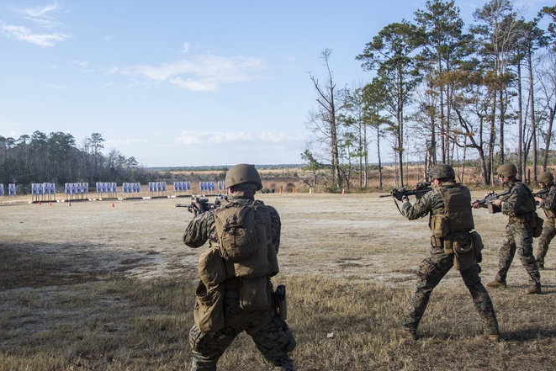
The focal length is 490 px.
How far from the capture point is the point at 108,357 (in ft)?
18.4

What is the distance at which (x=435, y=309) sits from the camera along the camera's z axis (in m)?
7.63

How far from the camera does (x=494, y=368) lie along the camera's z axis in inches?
215

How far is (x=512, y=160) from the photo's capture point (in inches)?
2247

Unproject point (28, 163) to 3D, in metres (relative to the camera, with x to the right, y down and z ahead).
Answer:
(-37.14, -3.22, 70.43)

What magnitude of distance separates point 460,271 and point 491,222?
14.1 metres

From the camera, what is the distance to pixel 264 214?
4100 mm

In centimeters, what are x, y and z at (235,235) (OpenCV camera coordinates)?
(-34, 39, 385)

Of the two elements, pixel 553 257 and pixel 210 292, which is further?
pixel 553 257

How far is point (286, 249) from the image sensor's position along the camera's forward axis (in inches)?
549

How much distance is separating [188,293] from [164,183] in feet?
153

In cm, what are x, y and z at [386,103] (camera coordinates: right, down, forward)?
(1023, -775, 4675)

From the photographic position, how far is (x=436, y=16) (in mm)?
41405

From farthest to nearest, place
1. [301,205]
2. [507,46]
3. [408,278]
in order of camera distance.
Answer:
[507,46]
[301,205]
[408,278]

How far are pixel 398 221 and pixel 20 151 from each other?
2870 inches

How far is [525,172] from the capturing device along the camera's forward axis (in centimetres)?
4542

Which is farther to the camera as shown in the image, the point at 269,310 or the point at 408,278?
the point at 408,278

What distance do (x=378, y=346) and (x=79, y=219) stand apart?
68.9 feet

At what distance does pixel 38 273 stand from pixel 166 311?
4774mm

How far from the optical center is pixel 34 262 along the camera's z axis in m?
12.0

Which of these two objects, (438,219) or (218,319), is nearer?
(218,319)

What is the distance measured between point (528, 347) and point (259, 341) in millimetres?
3802

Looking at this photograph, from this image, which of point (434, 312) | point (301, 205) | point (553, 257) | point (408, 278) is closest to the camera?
point (434, 312)
